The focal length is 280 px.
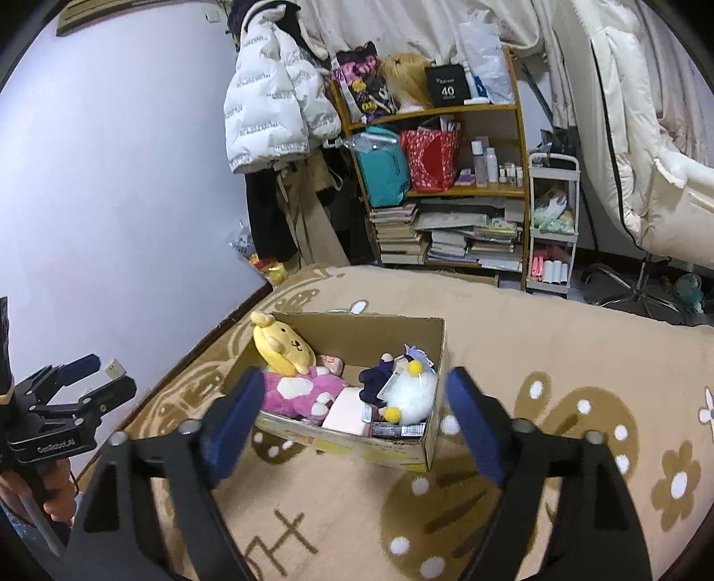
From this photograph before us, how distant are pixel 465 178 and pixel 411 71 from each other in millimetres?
483

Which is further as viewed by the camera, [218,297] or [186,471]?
[218,297]

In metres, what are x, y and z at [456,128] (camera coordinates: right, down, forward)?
(0.382, -0.641, 0.859)

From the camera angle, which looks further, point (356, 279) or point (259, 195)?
point (259, 195)

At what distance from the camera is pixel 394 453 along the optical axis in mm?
225

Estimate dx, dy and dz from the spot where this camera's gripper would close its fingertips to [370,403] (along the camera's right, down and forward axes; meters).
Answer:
(0.015, 0.079, 0.153)

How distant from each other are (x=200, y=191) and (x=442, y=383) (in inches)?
51.40

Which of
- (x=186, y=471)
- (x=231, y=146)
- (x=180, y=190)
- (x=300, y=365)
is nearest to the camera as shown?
(x=186, y=471)

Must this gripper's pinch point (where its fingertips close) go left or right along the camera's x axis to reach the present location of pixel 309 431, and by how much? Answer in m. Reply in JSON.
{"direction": "left", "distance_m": 0.047}

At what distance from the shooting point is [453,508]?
0.215 metres

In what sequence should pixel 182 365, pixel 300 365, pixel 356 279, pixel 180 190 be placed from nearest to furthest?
1. pixel 300 365
2. pixel 356 279
3. pixel 180 190
4. pixel 182 365

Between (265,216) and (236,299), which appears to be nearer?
(265,216)

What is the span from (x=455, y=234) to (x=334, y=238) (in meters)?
0.539

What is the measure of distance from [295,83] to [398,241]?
2.619ft

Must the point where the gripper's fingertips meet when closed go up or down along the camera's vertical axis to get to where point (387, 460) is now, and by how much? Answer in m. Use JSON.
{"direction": "down", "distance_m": 0.136}

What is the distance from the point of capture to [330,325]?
35.7 centimetres

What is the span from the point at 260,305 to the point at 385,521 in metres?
0.579

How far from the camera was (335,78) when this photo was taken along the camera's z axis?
841mm

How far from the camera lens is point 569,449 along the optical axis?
0.054 metres

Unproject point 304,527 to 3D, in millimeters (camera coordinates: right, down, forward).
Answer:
(-60, 268, 233)

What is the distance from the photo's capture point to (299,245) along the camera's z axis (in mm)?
1267

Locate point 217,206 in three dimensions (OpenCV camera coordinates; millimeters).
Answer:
(-676, -439, 1173)

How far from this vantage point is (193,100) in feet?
2.994

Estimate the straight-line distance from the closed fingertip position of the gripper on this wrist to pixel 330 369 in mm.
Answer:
268

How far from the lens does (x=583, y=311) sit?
0.364m

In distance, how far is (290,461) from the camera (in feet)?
1.019

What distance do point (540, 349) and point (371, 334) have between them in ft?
0.846
